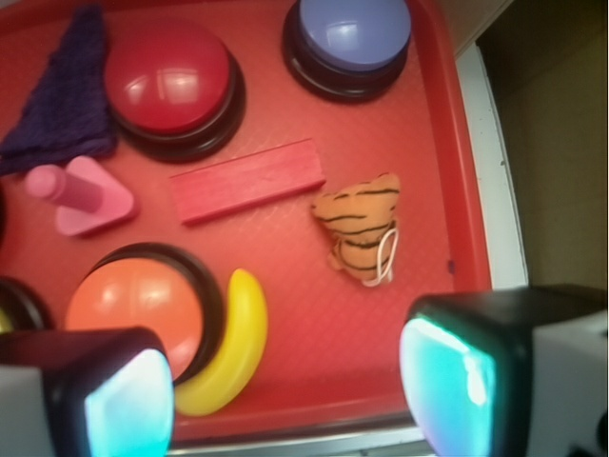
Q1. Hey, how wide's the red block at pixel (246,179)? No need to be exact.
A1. That'd be about 3 centimeters.

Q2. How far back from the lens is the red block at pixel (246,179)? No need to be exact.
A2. I'd say 19 centimeters.

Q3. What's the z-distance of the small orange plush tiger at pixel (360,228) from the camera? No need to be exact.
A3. 17 centimeters, roughly.

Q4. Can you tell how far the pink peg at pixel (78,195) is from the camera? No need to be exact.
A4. Looks like 16 centimeters.

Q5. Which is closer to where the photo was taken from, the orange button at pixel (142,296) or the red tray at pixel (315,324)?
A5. Closer: the orange button

